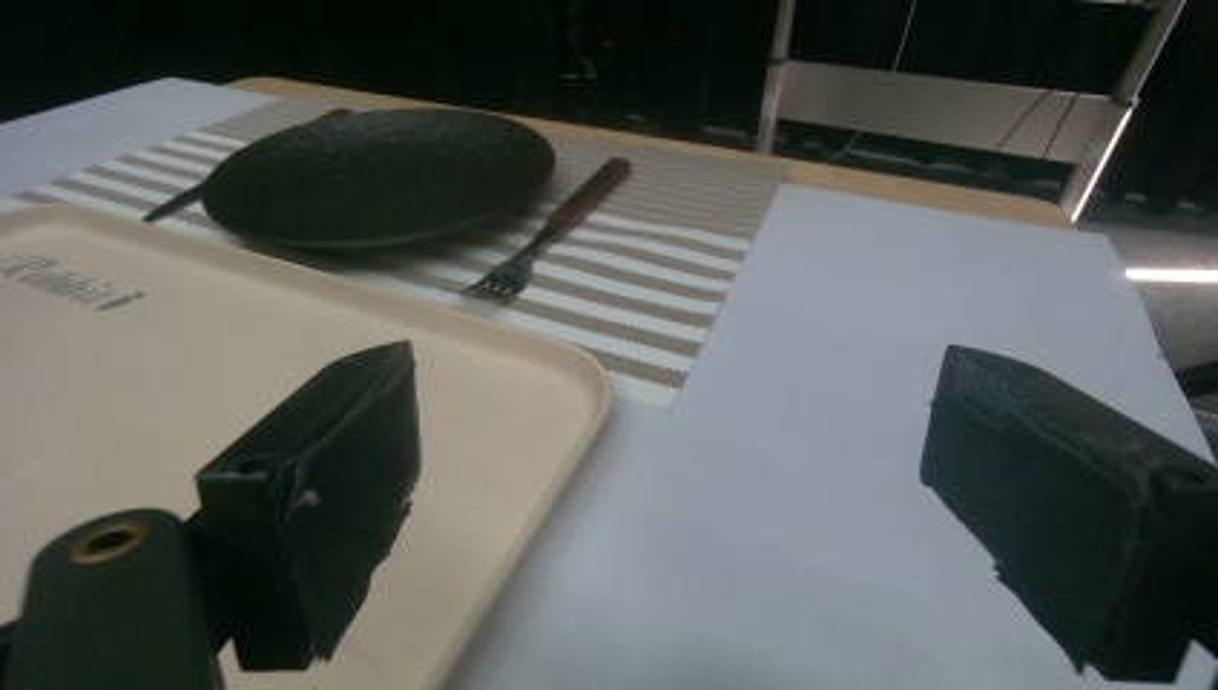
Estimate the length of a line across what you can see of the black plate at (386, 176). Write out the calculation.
True size ≈ 20.3 cm
Edge pixels: (204, 194), (553, 162)
Size in the image = √((553 − 204)² + (194 − 162)²) = 350 px
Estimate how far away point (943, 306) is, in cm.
31.2
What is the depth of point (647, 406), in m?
0.25
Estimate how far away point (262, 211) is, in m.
0.36
